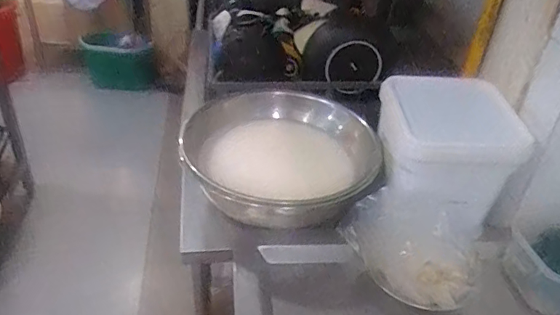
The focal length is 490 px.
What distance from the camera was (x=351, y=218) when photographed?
2.865ft

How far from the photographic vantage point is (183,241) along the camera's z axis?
0.979 m

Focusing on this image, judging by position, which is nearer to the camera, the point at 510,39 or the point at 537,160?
the point at 537,160

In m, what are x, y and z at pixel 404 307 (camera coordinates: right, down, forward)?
(0.197, 0.238, 0.779)

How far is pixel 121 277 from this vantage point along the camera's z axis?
77.71 inches

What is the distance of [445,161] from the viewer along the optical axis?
82.7 centimetres

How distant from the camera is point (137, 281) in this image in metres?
1.952

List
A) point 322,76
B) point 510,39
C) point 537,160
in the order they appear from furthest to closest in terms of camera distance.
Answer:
point 322,76
point 510,39
point 537,160

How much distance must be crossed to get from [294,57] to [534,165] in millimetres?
624

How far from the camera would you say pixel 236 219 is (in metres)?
0.892

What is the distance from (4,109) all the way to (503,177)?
226.1 cm

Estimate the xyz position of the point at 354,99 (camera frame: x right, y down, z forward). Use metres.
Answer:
(0.197, -0.153, 1.303)

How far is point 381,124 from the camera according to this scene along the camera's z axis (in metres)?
1.001

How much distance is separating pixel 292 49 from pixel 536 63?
22.78 inches

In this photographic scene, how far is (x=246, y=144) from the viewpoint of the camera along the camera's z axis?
1.058 m

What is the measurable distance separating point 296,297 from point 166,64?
223.1cm

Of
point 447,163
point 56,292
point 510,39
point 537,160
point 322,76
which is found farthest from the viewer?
point 56,292

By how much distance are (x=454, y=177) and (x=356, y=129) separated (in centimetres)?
28.9

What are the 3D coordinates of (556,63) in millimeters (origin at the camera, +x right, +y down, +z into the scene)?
(488, -166, 868)

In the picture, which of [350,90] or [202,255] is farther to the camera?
[350,90]

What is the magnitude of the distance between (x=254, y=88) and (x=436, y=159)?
517mm

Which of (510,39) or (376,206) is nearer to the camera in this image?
(376,206)

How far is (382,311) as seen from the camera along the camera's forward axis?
79.2 cm
